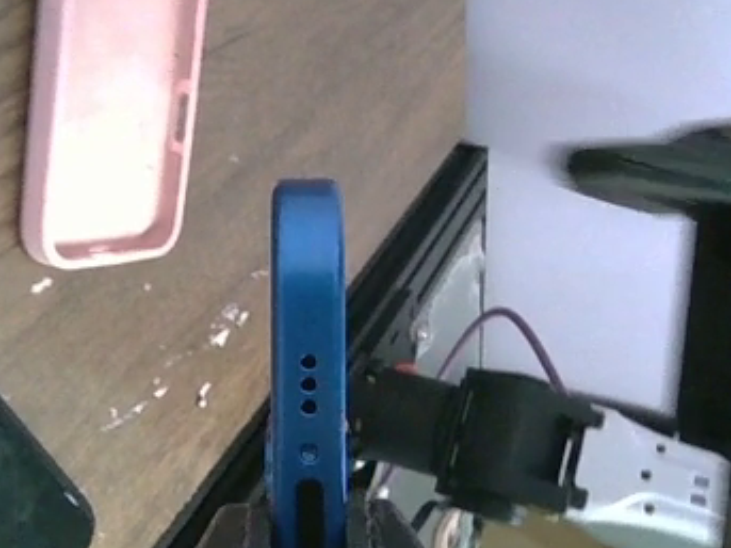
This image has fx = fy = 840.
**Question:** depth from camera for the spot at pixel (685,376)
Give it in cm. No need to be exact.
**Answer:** 20 cm

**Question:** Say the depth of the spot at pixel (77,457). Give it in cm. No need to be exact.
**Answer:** 31 cm

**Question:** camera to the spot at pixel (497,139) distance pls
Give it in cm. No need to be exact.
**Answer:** 78 cm

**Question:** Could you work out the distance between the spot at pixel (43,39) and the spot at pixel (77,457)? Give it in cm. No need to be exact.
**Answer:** 16 cm

